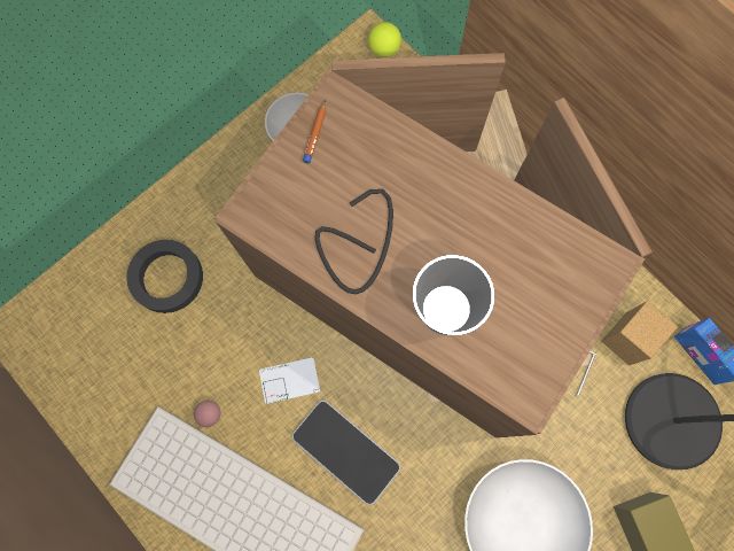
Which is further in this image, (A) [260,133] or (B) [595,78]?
(B) [595,78]

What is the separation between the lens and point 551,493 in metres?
0.982

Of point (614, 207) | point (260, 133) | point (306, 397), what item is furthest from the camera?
point (260, 133)

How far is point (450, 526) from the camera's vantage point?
3.232ft

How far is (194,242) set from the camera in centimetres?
109.7

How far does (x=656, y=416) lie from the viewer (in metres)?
1.001

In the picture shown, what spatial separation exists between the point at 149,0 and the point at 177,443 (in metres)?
1.771

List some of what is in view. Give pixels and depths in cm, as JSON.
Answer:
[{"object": "pen", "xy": [314, 133], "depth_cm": 83.3}, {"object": "card", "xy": [289, 380], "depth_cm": 103.9}, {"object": "phone", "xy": [346, 452], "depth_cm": 100.5}, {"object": "bowl", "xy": [528, 511], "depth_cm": 98.4}]

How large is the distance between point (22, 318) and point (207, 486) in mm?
402

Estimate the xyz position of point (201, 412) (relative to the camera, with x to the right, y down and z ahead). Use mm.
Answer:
(-243, 201, 992)

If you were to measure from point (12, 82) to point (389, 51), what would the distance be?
1610 mm

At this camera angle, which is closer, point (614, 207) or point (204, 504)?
point (614, 207)

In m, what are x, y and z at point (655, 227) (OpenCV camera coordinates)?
(0.669, -0.110, 1.571)

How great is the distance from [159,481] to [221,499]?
0.096 meters

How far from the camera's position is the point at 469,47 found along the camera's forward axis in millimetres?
1661

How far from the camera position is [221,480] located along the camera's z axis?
0.989 meters

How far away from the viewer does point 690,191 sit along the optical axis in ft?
4.504

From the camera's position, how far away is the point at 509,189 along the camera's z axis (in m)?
0.821
